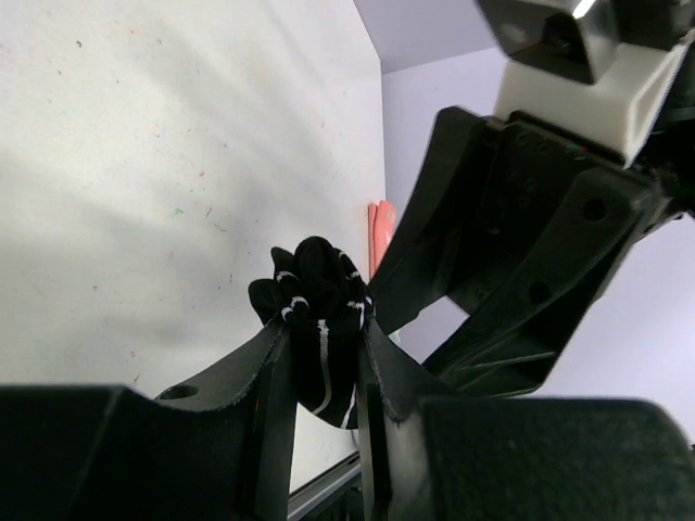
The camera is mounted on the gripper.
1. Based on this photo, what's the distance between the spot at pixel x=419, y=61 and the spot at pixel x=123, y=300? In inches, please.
31.4
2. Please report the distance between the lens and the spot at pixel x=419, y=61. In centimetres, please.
84.9
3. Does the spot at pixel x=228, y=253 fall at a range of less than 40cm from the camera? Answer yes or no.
Yes.
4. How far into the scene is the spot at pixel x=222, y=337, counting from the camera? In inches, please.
12.1
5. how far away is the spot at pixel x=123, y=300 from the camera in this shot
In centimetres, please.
22.9
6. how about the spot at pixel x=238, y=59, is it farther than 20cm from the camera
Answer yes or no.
Yes.
